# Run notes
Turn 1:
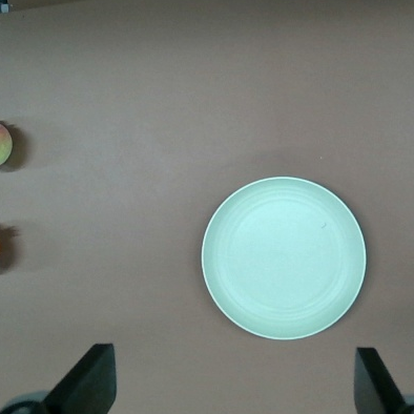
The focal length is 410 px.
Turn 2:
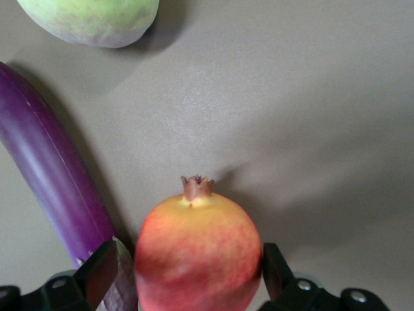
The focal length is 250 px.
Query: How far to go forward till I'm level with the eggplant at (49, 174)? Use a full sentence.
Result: For the fingertips to be even with the eggplant at (49, 174), the arm must advance 1.8 cm.
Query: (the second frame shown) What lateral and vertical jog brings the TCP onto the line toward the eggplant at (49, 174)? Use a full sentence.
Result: The gripper is lined up with the eggplant at (49, 174) once it moves 10.1 cm left and 4.5 cm up.
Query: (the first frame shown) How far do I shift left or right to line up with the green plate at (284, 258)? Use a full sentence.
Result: Laterally, the green plate at (284, 258) lies away from the gripper tips by 4.1 cm right.
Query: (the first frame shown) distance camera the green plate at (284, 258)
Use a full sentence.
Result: The depth of the green plate at (284, 258) is 57.8 cm.
